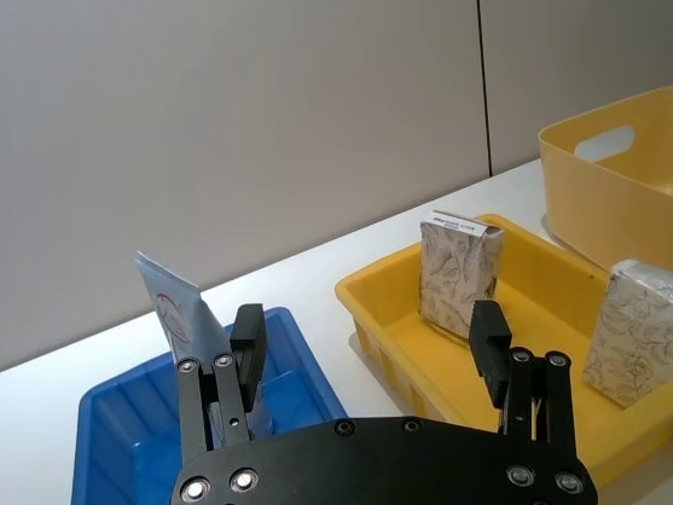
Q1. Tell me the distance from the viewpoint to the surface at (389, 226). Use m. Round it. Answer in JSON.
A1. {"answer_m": 0.65}

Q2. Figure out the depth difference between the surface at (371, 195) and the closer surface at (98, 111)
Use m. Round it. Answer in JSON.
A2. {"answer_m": 0.18}

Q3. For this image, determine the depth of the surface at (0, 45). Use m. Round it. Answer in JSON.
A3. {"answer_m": 0.41}

